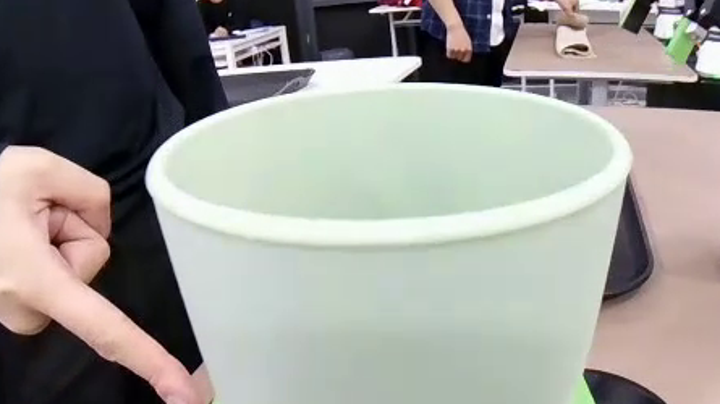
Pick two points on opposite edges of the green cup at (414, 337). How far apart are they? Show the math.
Real span ~ 6.4 cm
Opposite edges: (196, 337), (592, 337)
Span in the image = 592 - 196 = 396 px
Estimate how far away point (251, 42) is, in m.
3.76
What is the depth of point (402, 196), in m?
0.14
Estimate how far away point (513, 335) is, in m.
0.08
